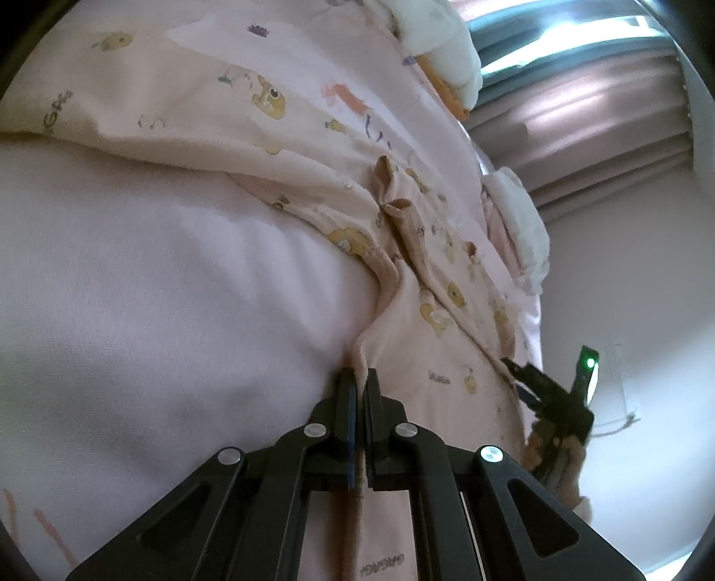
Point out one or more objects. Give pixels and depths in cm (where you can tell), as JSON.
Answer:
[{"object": "pink bed sheet", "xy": [157, 291], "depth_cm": 5.5}, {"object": "curtained window", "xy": [581, 90]}, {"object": "folded white cloth", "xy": [519, 224], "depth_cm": 49.5}]

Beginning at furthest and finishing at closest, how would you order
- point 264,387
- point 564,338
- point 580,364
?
point 564,338
point 580,364
point 264,387

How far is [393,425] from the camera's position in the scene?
78 mm

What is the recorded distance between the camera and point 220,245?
72 mm

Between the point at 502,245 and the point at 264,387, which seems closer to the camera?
the point at 264,387

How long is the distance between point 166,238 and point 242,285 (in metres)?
0.027

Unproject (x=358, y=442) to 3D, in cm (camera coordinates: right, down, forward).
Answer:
(0.1, 4.5, 8.2)

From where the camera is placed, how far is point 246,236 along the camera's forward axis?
0.266 feet

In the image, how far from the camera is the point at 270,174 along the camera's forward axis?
9.2 centimetres

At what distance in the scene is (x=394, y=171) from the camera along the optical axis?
0.176 metres

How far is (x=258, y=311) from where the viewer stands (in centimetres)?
7.7

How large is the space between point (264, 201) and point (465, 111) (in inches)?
26.43

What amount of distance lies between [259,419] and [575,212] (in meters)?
1.882

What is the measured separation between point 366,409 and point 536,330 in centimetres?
87.6

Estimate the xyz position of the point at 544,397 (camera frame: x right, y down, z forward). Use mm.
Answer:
(213, 106, 246)

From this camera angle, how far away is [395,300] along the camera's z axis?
13.0 cm

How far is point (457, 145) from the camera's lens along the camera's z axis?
0.433 metres

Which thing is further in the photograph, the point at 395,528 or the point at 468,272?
the point at 468,272
